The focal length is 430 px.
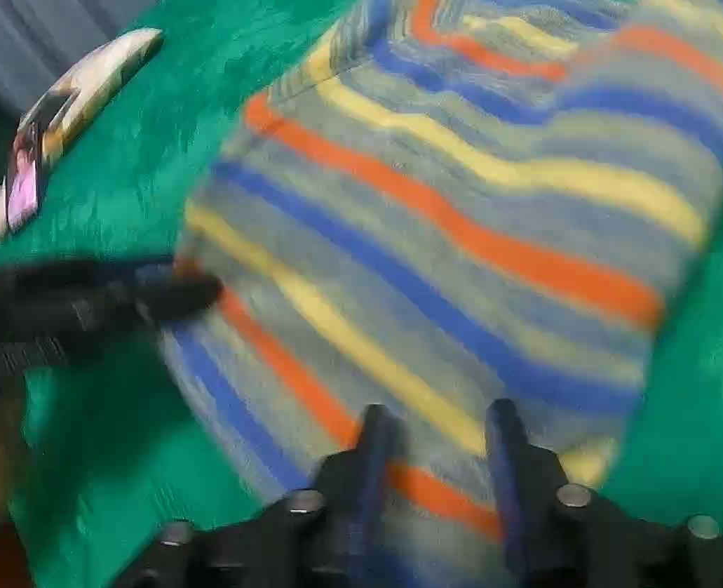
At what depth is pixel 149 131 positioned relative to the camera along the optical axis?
1.006 feet

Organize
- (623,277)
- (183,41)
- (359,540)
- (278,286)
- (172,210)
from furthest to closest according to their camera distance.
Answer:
(183,41) → (172,210) → (278,286) → (623,277) → (359,540)

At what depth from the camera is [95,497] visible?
0.142 m

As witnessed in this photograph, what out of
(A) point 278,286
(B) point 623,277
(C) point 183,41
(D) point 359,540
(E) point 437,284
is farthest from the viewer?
(C) point 183,41

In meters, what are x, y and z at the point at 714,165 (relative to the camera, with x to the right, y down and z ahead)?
(0.106, -0.042, 0.096)

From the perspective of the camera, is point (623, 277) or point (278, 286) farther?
point (278, 286)

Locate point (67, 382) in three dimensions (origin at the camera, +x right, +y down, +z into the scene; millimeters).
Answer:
(-156, 42, 185)

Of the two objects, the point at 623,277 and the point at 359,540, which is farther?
the point at 623,277

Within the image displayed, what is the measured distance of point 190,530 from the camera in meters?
0.067

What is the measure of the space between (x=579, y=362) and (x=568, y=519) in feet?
0.157

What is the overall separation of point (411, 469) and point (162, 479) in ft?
0.301

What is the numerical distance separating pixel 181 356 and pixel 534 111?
0.530ft

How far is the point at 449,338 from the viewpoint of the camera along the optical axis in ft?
0.385

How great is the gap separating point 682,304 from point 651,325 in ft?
0.042

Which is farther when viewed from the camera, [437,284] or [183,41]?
[183,41]

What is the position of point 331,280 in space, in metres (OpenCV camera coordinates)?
(-0.010, -0.004, 0.141)

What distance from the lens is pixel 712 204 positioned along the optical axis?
0.311ft

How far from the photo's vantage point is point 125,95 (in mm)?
423

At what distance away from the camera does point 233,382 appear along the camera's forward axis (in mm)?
136

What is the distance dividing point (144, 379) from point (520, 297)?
0.475ft

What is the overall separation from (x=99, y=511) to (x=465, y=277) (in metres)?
0.168

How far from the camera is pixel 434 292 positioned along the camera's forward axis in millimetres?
125

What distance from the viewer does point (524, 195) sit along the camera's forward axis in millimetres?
126
